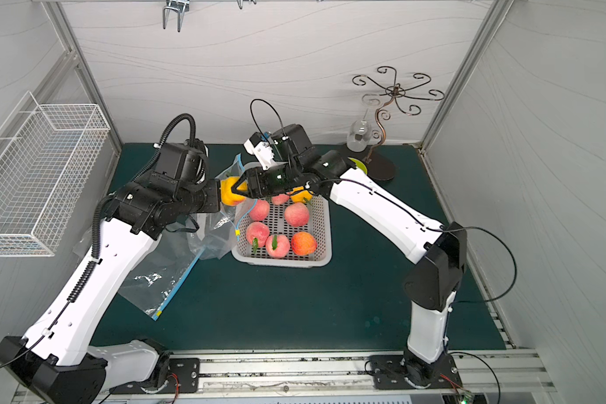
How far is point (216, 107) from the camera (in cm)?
113.1
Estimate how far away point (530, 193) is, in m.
0.80
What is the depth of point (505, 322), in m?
0.88
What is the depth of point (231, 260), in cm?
83.9
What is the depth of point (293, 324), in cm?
82.3
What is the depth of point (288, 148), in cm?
62.8
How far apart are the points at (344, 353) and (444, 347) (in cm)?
23.4
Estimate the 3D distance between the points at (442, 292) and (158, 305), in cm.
67.6
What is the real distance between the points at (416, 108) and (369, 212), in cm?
46.6
